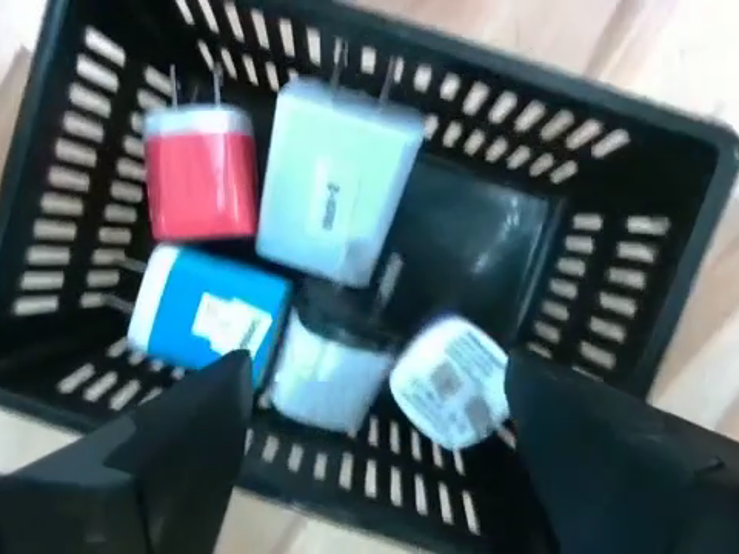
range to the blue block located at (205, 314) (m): 0.129
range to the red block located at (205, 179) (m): 0.128
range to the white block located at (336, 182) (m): 0.126
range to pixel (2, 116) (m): 0.157
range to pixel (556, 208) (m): 0.160
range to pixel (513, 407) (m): 0.106
